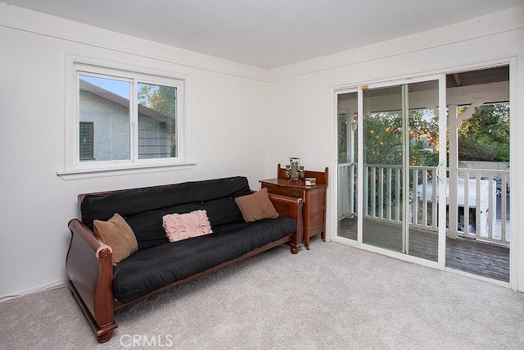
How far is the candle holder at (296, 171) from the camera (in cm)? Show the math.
Opposite edges: (295, 157), (295, 181)
Real size ≈ 33.8 cm
Size in the image = 181 - 157 = 24 px
Focal length ≈ 290 px
Distance = focal length × real size / size in the image = 290 × 33.8 / 24 = 408.4 cm
